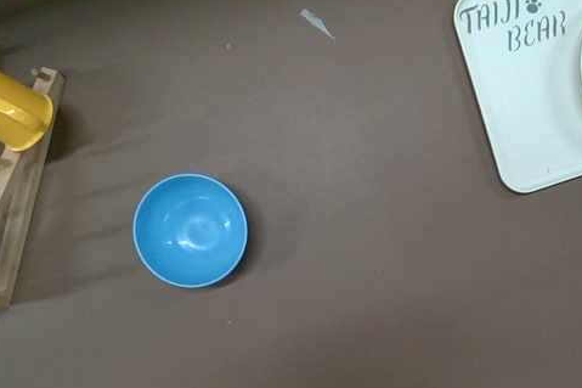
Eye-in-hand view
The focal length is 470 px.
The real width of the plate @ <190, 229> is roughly 13.4 cm.
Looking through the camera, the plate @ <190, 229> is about 59.8 cm away.
